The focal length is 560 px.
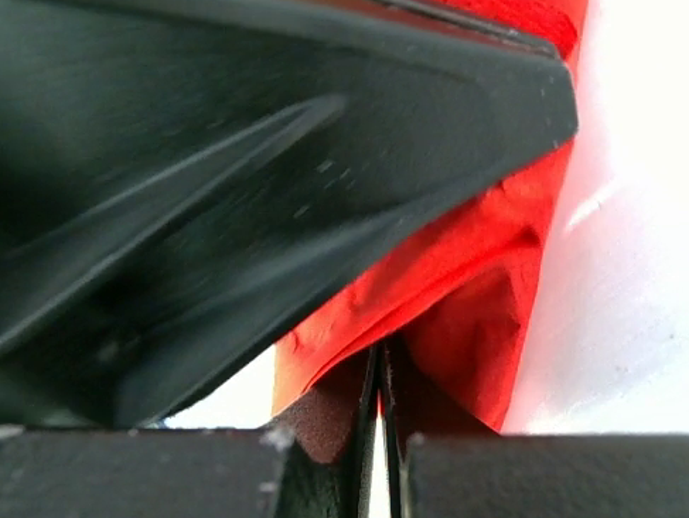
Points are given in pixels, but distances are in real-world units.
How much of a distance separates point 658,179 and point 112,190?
83mm

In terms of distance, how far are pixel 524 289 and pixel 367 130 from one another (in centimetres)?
5.6

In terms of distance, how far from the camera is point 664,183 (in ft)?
0.291

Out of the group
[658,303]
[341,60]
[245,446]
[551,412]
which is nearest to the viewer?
[245,446]

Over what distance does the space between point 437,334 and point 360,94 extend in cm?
6.9

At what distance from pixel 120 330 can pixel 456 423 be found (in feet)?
0.167

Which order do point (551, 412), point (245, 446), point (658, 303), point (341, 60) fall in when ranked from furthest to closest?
point (551, 412), point (658, 303), point (341, 60), point (245, 446)

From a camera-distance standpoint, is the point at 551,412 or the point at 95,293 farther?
the point at 551,412

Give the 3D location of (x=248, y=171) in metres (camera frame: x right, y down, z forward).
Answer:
(-0.012, -0.011, 0.069)

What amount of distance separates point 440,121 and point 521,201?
3.4 centimetres

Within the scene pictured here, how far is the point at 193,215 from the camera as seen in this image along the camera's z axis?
0.070m

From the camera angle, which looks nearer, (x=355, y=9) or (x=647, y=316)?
(x=355, y=9)

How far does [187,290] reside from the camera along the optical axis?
0.268 feet

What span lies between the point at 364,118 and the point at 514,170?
2.6 cm

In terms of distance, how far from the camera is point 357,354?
0.384 ft

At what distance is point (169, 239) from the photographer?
7.5cm

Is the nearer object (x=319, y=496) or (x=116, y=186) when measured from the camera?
(x=319, y=496)

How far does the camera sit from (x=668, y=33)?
0.271ft

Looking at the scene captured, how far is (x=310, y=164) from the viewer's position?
2.84 inches

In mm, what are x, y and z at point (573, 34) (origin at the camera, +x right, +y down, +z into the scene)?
(39, -38, 91)

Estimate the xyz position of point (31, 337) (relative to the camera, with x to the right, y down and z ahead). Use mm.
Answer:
(-38, 10, 70)

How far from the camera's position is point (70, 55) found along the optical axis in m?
0.056

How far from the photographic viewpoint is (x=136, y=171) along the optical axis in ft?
0.222
